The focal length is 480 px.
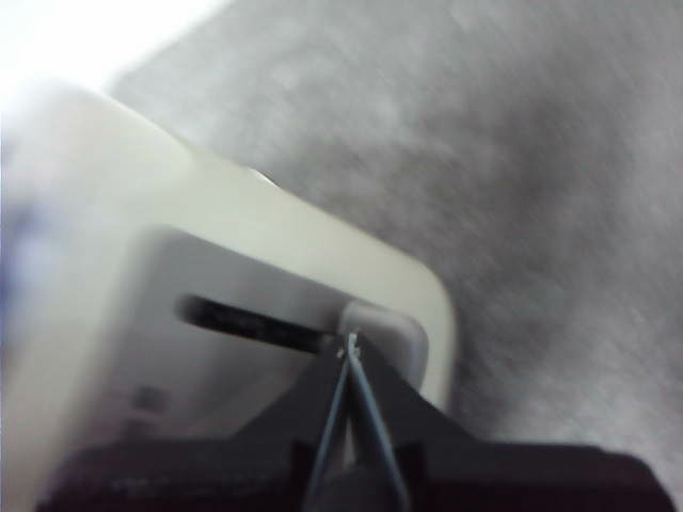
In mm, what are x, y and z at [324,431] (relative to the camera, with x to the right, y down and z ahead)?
(-4, 31, 84)

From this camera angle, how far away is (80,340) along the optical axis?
108 millimetres

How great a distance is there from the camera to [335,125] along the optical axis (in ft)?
1.13

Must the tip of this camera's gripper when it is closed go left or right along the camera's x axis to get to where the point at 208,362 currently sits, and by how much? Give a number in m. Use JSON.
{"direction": "left", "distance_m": 0.039}

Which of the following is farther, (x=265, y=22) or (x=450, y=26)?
(x=265, y=22)

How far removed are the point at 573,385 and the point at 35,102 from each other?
191 mm

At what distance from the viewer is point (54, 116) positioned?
11.1cm

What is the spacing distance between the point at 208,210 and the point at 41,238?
0.04 meters

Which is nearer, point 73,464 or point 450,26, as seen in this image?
point 73,464

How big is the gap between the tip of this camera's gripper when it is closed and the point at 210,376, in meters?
0.04

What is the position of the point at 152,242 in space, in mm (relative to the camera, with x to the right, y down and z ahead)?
(-49, -3, 120)

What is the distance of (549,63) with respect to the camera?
9.30 inches

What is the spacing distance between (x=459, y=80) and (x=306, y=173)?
12.8 cm

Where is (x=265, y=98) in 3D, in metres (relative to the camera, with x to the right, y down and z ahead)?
(-0.077, -0.142, 0.438)

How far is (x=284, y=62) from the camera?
1.429 feet

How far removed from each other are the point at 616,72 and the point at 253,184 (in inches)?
6.66

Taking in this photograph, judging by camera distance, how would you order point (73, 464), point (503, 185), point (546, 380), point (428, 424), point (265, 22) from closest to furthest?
point (428, 424)
point (73, 464)
point (546, 380)
point (503, 185)
point (265, 22)

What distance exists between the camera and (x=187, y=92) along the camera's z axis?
1.907 feet

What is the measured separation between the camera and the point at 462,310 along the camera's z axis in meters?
0.22

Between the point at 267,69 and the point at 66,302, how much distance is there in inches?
15.58

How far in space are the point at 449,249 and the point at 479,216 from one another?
0.02 m

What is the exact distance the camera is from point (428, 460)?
0.06 metres

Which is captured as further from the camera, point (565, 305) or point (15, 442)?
point (565, 305)

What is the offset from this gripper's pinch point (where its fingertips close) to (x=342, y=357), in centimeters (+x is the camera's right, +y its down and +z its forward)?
(-0.3, -0.5, -1.0)

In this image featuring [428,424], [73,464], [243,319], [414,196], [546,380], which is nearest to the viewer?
[428,424]

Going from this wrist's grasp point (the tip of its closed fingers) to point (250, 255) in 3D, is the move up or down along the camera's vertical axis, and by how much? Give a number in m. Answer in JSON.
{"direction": "up", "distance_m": 0.029}

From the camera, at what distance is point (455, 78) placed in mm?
276
